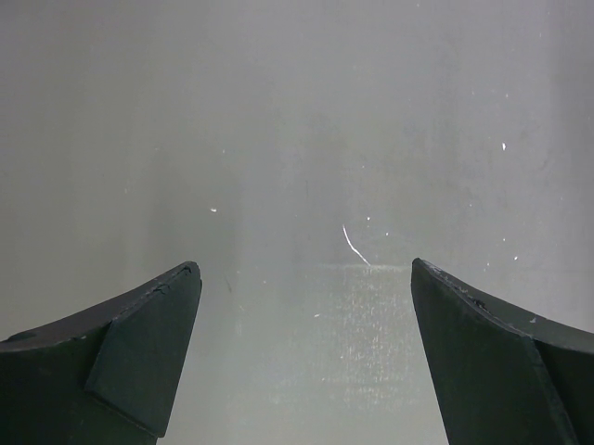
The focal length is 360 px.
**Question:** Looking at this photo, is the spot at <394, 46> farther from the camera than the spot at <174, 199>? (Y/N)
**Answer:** Y.

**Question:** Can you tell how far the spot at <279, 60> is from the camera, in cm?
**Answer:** Roughly 31.2 cm from the viewpoint.

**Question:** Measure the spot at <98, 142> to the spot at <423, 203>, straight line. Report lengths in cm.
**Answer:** Looks like 27.4 cm.

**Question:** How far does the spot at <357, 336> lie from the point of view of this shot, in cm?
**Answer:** I'd say 30.3 cm.

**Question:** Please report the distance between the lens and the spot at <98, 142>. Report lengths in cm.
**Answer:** Somewhere near 27.9 cm.

